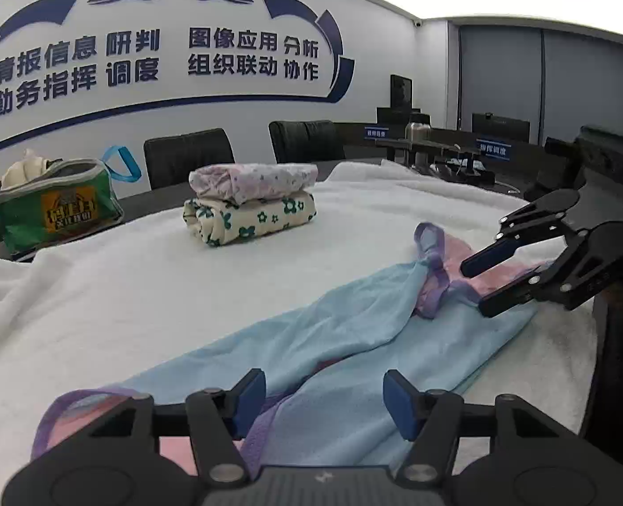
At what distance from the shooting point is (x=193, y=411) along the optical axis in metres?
0.082

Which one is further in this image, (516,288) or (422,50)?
(422,50)

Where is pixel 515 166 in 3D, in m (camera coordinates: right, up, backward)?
(1.475, 0.691, -2.036)

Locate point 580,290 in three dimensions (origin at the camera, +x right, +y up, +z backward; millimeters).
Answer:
(180, -18, -167)

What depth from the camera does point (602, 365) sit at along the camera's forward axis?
19.4cm

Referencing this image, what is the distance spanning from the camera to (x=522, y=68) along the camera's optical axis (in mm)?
3149

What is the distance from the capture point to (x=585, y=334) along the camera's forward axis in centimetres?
23.4

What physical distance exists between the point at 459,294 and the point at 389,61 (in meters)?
4.238

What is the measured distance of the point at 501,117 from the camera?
2237mm

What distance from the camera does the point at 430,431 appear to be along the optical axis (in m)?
0.071

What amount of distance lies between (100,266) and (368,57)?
12.865 feet

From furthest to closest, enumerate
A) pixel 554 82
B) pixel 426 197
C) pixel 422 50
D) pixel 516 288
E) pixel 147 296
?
pixel 422 50, pixel 554 82, pixel 426 197, pixel 147 296, pixel 516 288

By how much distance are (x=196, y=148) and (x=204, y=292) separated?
5.062ft

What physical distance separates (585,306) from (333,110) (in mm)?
3461

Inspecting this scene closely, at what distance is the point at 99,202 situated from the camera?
57.7 cm

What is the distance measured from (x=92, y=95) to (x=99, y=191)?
6.757 ft

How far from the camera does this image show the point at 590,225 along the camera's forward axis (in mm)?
191

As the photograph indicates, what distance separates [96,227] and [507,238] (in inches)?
28.00

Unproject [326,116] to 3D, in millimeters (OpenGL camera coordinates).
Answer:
(150, 1467, -3319)

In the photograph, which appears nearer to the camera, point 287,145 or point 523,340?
point 523,340

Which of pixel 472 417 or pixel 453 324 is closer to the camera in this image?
pixel 472 417

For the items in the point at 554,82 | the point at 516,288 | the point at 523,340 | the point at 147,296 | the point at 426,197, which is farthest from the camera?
the point at 554,82

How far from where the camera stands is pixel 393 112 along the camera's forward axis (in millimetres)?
3025
